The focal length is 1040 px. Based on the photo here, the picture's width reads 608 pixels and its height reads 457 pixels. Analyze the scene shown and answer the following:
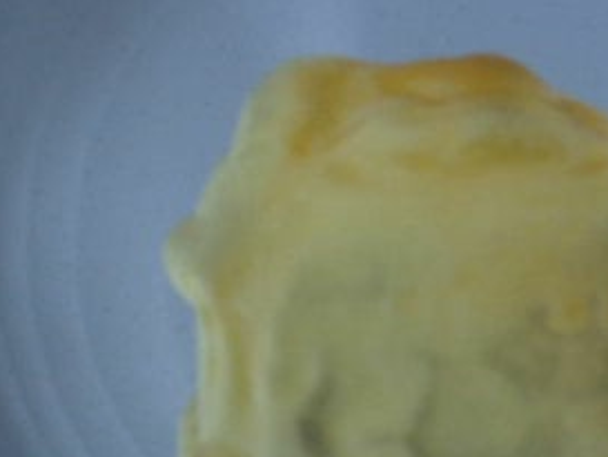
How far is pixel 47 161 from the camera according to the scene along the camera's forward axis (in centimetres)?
18.6

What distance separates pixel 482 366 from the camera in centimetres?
12.7

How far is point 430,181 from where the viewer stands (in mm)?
133

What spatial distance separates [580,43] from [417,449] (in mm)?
90

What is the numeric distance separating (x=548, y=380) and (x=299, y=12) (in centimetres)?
8.5

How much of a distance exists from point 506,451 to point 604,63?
0.09 metres

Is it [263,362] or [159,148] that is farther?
[159,148]

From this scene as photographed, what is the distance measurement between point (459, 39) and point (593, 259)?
0.07 metres

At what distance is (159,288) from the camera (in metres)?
0.20

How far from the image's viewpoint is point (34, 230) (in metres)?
0.19

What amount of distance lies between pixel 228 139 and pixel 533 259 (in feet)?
0.25

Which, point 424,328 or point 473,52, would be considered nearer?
point 424,328

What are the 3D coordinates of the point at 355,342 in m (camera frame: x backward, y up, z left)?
(-0.129, -0.014, -0.006)

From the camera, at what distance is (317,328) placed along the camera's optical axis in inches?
5.12

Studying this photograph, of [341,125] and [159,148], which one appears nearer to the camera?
[341,125]

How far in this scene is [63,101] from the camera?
0.18 meters

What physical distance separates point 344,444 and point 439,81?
0.169ft

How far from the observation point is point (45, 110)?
18.2 cm

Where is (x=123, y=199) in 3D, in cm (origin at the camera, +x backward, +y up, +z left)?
(-19.2, 0.5, 3.3)

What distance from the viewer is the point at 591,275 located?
0.423ft

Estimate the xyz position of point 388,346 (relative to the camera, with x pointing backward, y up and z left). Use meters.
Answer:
(-0.129, -0.015, -0.011)
